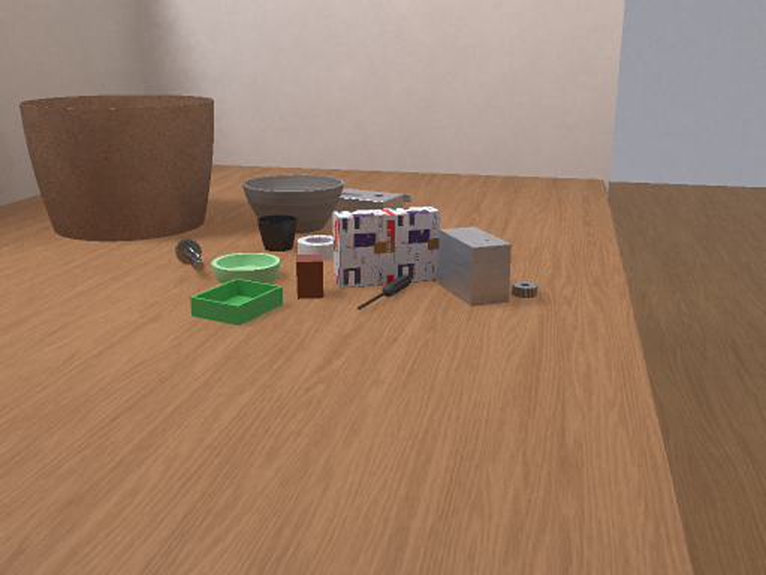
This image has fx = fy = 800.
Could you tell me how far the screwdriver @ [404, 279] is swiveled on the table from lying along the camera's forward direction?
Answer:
Approx. 27 deg.
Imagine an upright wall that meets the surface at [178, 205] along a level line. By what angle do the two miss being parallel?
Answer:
Approx. 11 deg.
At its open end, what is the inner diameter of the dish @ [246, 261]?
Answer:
Approx. 0.062m.
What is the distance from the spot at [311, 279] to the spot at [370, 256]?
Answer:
Approx. 0.071m.
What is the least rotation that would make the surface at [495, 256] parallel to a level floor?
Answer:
Approx. 90 deg.
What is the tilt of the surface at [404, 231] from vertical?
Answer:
Approx. 0 deg.
